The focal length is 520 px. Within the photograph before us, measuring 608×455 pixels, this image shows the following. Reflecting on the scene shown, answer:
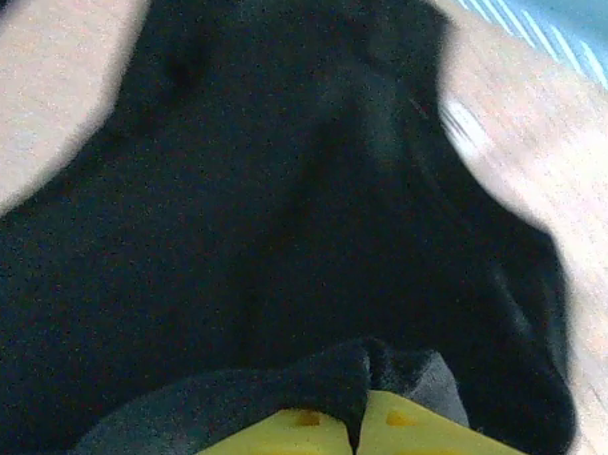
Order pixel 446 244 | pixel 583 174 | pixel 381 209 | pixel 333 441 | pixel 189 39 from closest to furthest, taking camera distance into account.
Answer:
pixel 333 441, pixel 583 174, pixel 446 244, pixel 381 209, pixel 189 39

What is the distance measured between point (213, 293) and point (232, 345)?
4.1 cm

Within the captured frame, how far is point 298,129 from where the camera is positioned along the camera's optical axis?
1.159ft

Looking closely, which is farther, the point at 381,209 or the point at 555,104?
the point at 381,209

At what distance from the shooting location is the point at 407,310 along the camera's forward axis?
301 mm

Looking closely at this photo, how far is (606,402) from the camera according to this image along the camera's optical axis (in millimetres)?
246

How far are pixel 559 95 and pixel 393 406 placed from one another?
242 mm

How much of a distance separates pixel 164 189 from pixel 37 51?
0.248m

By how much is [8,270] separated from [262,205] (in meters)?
0.333

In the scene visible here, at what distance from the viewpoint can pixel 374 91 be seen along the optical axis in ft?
1.057

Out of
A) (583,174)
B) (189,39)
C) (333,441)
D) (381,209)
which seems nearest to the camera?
(333,441)

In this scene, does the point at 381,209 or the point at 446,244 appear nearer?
the point at 446,244

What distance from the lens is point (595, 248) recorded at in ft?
0.829

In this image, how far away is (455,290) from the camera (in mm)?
286

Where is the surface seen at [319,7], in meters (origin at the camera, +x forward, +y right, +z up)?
(0.350, 0.011, 0.148)

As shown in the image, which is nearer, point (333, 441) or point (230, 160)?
point (333, 441)

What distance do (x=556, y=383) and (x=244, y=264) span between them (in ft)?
0.710

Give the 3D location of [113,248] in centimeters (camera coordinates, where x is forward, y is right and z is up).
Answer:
(46.3, -16.3, -1.8)

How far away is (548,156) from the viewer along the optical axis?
26.8cm

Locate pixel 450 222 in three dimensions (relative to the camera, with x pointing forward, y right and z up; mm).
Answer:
(292, 84, 3)

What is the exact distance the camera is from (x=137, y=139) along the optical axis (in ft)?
1.482

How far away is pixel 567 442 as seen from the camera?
0.826 feet

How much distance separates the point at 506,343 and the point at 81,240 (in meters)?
0.382
